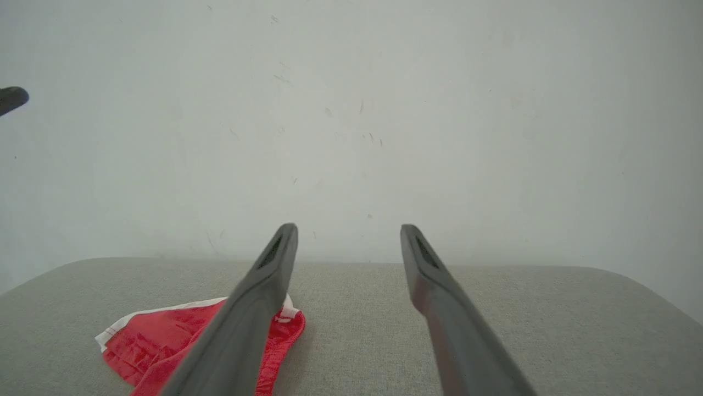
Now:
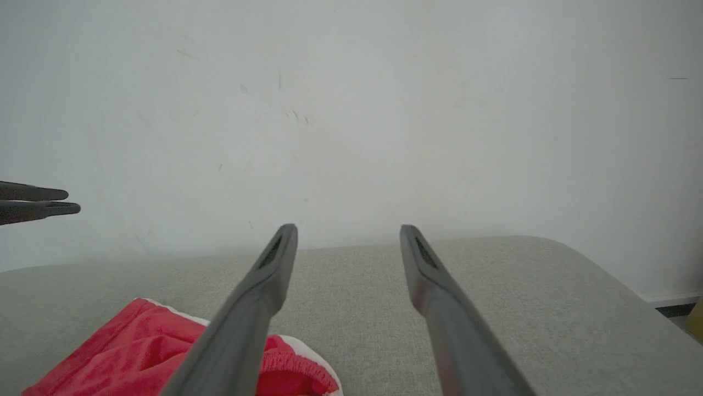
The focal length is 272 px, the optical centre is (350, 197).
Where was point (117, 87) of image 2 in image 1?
[216, 103]
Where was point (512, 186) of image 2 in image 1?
[576, 218]
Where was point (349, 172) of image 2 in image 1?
[414, 193]
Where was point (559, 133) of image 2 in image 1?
[628, 169]
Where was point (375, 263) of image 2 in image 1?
hidden
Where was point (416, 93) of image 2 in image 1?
[487, 123]
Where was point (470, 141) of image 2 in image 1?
[537, 171]
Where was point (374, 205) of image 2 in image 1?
[435, 227]
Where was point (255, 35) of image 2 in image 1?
[344, 65]
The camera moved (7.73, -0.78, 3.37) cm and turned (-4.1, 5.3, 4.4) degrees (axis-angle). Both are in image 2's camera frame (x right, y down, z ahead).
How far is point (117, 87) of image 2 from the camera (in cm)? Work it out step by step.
In image 1: (216, 103)
Lens distortion: too large to triangulate
Depth ≈ 44.9 cm
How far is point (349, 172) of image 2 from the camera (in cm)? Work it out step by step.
In image 1: (414, 193)
Lens distortion: small
With the camera's turn undone = (414, 193) rotated by (4.1, -5.3, -4.4) degrees = (387, 170)
Parallax in x = 387 - 349 = 38 px
Pixels from centre = 387 - 350 = 37 px
Depth = (focal length × move right - pixels from centre × move ahead) / parallax = (272 × 7.73 - 37 × 3.37) / 38 = (2102.56 - 124.69) / 38 = 1977.87 / 38 = 52.0 cm
